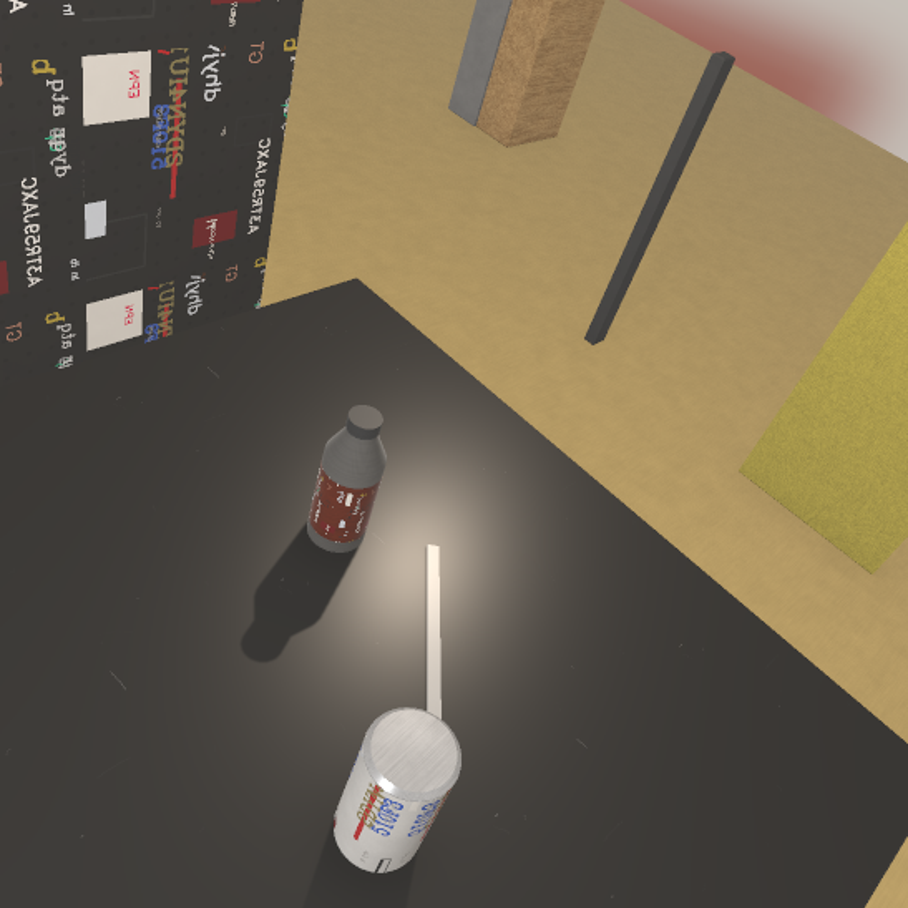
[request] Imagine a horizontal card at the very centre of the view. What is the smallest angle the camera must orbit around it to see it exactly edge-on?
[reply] 41°
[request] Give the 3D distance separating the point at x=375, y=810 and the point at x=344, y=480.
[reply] 29.0 centimeters
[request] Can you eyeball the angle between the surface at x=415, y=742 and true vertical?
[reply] 90°
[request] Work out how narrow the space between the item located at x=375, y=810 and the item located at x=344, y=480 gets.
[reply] 22.9 centimeters
